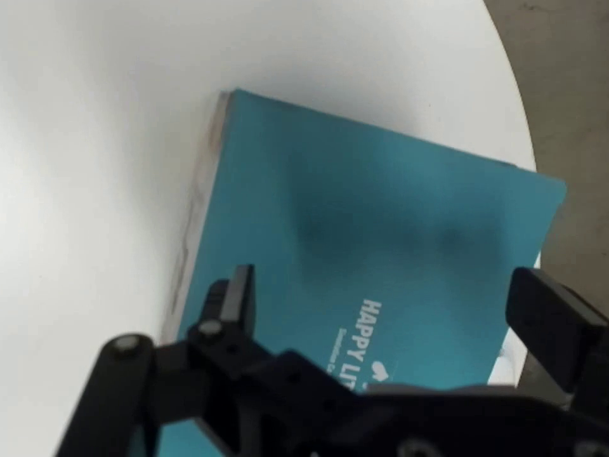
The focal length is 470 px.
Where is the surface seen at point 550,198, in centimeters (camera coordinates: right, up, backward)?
(10.1, 1.2, -19.4)

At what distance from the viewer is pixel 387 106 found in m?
0.39

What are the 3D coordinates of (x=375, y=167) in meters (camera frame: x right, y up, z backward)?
(0.028, 0.024, -0.185)

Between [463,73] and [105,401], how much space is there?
0.39 m

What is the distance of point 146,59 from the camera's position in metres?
0.33

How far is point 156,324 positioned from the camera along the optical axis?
0.38 metres

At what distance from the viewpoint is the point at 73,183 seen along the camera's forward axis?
338 mm

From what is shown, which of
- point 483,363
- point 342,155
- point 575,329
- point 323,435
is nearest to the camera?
point 323,435

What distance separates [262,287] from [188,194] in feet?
0.62

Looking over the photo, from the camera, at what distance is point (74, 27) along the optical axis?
0.31 metres

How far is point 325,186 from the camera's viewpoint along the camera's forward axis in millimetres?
186

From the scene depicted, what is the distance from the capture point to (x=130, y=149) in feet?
1.12

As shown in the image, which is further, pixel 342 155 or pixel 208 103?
pixel 208 103

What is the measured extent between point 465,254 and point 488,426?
11.6cm

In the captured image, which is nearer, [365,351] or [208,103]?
[365,351]

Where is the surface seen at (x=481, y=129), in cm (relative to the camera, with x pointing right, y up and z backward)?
(15.5, 8.7, -41.4)

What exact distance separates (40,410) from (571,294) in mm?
404

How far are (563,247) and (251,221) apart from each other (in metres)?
1.37

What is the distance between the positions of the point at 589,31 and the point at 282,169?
1322 mm

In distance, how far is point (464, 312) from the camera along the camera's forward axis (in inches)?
7.97

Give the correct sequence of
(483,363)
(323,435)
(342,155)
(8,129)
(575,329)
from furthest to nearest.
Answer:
(8,129) > (483,363) > (342,155) > (575,329) > (323,435)

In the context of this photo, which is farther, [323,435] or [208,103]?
[208,103]

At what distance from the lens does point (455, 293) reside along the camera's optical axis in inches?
7.89
